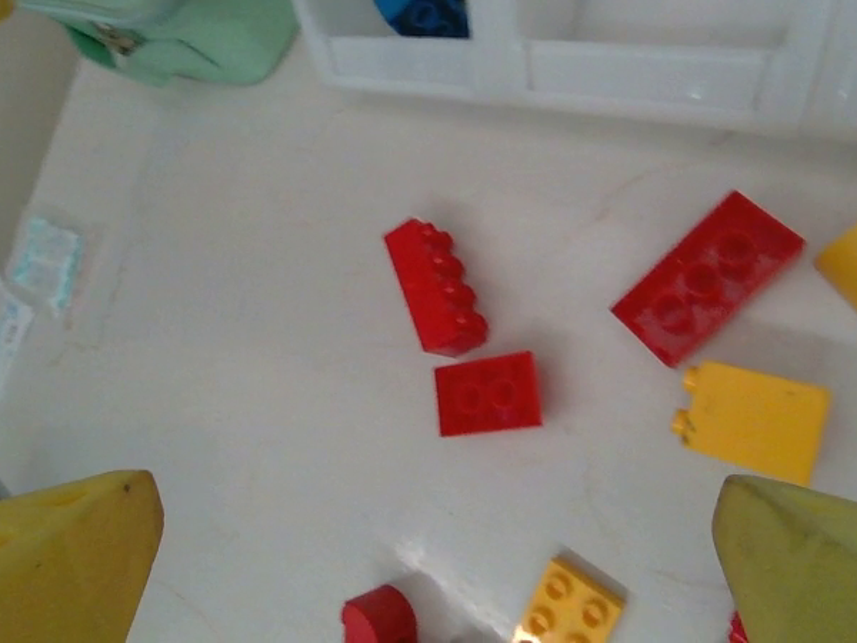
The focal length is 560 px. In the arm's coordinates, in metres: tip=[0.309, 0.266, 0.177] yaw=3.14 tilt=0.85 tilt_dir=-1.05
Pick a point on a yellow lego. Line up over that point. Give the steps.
Yellow lego: at (754, 420)
Spot straight below the gripper: (632, 465)
Offset right in the picture ≈ 0.046 m
Offset up in the picture ≈ 0.017 m
Picture right, in the arm's axes = (cos(yaw), sin(yaw)) = (cos(3.14), sin(3.14)) = (-1.000, 0.002)
Picture up, in the arm's axes = (-sin(yaw), cos(yaw)) = (-0.002, -1.000)
Move = offset right × picture right + offset up × picture up = 0.046 × (-1.000, 0.002) + 0.017 × (-0.002, -1.000) = (-0.046, -0.017) m
New position = tip + move = (0.309, 0.266) + (-0.046, -0.017) = (0.263, 0.249) m
Distance to move = √((-0.046)² + (-0.017)²) = 0.049 m
Already lined up (within 0.02 m)? 0.049 ≥ 0.02, so no
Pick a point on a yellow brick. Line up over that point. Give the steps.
Yellow brick: at (853, 263)
Spot straight below the gripper: (632, 465)
Offset right in the picture ≈ 0.082 m
Offset up in the picture ≈ 0.069 m
Picture right, in the arm's axes = (cos(yaw), sin(yaw)) = (cos(3.14), sin(3.14)) = (-1.000, 0.002)
Picture up, in the arm's axes = (-sin(yaw), cos(yaw)) = (-0.002, -1.000)
Move = offset right × picture right + offset up × picture up = 0.082 × (-1.000, 0.002) + 0.069 × (-0.002, -1.000) = (-0.082, -0.069) m
New position = tip + move = (0.309, 0.266) + (-0.082, -0.069) = (0.227, 0.197) m
Distance to move = √((-0.082)² + (-0.069)²) = 0.107 m
Already lined up (within 0.02 m)? 0.107 ≥ 0.02, so no
